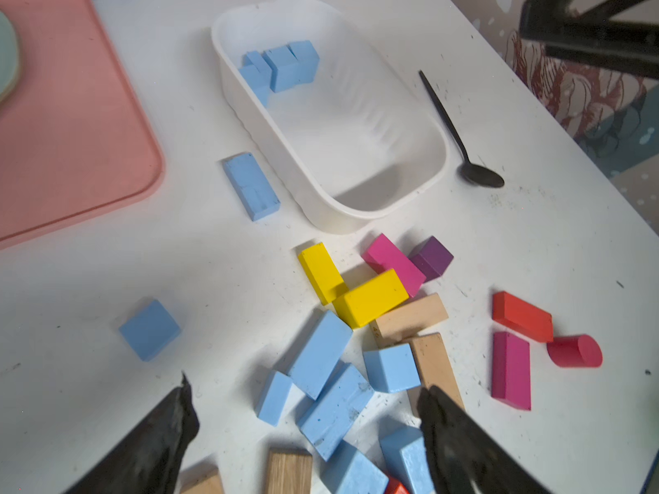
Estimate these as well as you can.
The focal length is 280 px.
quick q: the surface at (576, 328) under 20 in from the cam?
Yes
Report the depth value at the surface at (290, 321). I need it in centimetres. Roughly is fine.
About 24 cm from the camera.
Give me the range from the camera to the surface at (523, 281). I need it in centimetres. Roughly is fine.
The surface at (523, 281) sits about 35 cm away.
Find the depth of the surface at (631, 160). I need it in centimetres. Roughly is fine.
The surface at (631, 160) sits about 51 cm away.
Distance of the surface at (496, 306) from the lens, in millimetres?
Depth: 315 mm.
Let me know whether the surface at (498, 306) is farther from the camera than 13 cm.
Yes
